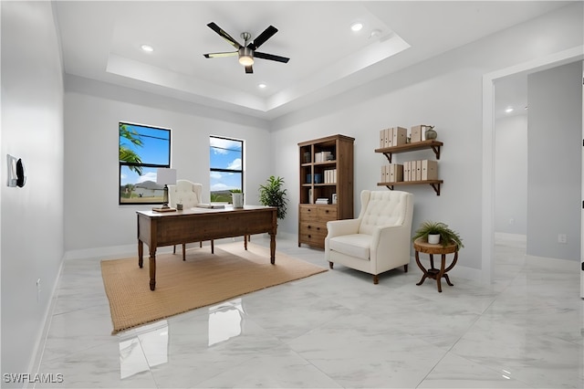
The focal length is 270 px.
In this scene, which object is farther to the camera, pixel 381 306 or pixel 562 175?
pixel 562 175

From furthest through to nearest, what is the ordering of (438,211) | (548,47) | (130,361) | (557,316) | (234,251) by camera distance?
(234,251) > (438,211) > (548,47) > (557,316) > (130,361)

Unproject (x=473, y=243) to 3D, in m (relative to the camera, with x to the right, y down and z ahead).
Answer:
(2.12, 0.57, 3.20)

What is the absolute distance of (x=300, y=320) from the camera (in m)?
2.15

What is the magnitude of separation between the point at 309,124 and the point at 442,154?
8.70ft

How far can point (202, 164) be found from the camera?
5.34 metres

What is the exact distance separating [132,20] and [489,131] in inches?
170

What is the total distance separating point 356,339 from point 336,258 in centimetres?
161

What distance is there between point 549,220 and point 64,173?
6927mm

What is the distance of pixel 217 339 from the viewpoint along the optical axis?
1866 mm

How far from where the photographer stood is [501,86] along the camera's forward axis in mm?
4461

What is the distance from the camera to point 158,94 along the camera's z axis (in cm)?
485

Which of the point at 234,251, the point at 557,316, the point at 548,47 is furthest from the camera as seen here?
the point at 234,251

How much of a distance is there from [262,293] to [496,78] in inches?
135

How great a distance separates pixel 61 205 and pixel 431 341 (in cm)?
446

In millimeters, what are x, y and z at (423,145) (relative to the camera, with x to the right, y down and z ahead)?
(1675, -620, 3465)

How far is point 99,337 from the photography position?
1.87 m

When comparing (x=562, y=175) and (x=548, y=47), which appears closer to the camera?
(x=548, y=47)

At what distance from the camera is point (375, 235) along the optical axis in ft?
9.92

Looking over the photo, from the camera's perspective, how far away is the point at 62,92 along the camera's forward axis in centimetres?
363

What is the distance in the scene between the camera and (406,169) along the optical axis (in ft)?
11.9

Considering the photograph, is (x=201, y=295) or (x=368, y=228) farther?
(x=368, y=228)

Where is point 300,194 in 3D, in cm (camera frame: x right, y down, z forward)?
(16, 1, 510)
